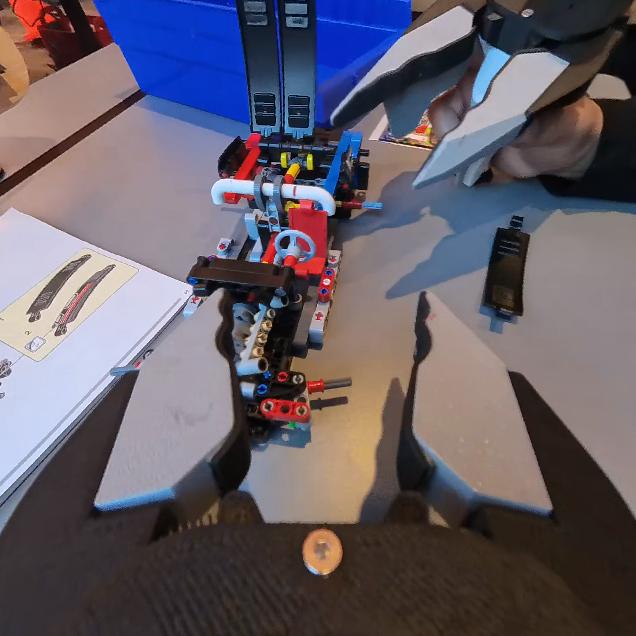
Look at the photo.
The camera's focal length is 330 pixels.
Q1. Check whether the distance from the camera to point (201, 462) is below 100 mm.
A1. yes

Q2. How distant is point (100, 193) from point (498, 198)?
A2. 358 mm

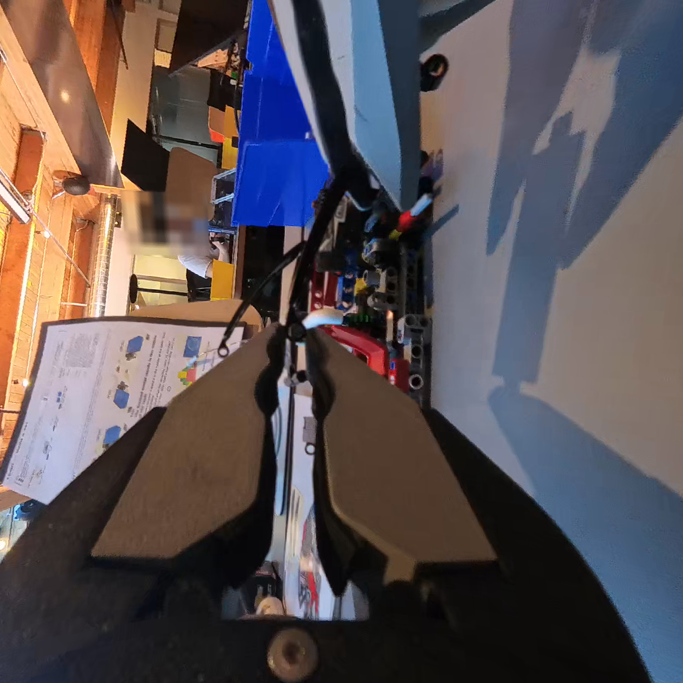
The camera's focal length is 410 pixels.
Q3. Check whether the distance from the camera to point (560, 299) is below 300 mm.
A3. yes

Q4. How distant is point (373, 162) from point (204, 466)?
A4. 103 mm

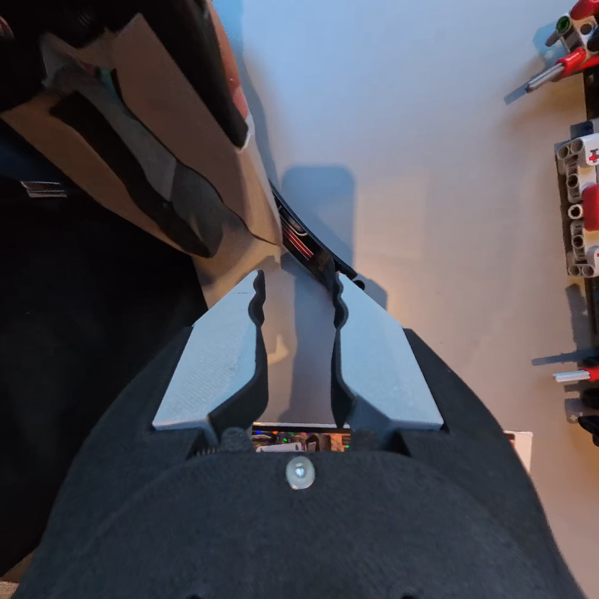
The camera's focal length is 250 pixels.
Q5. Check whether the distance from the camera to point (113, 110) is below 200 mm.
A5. yes

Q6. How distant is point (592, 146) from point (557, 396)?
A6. 142 mm

